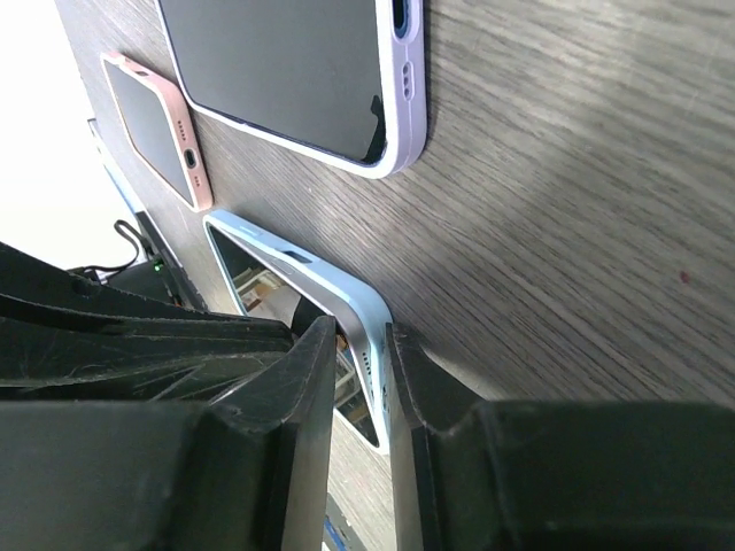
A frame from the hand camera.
Prompt: The phone at pixel (152, 103): still ahead of the fingertips after they advance 3 inches in the direction they face?
Response: yes

Prompt: Is the phone at pixel (152, 103) within 2 inches of the gripper's line of approach?
Response: no

